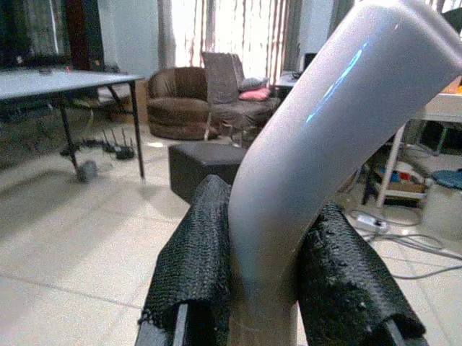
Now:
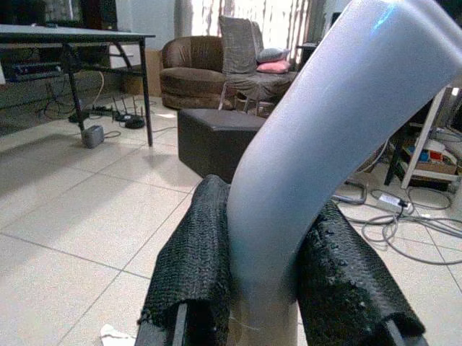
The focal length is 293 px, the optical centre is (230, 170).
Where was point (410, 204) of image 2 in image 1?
[384, 223]
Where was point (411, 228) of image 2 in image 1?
[386, 245]
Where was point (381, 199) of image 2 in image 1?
[359, 219]
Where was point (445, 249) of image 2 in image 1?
[415, 264]
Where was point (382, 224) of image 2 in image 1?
hidden
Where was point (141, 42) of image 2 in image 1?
[131, 85]
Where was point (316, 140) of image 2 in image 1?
moved
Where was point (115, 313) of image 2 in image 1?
out of view
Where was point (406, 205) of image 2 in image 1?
[380, 224]
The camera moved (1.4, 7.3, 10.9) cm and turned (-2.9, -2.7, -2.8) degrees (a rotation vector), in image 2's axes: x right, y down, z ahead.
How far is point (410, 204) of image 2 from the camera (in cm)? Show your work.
Same point in image 1: (384, 223)
Lens distortion: small
Corrected for the turn = (384, 223) rotated by (2.9, 2.7, 2.8) degrees = (398, 217)
Parallax in y = 217 - 204 = 13 px
Pixels from centre = 217 - 170 = 47 px
Depth = (focal length * move down - pixels from centre * move ahead) / parallax = (293 * 7.3 - 47 * 10.9) / 13 = (2138.9 - 512.3) / 13 = 1626.6 / 13 = 125.1 cm
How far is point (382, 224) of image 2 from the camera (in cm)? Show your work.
Same point in image 1: hidden, so can't triangulate
Estimated depth ~ 115.7 cm
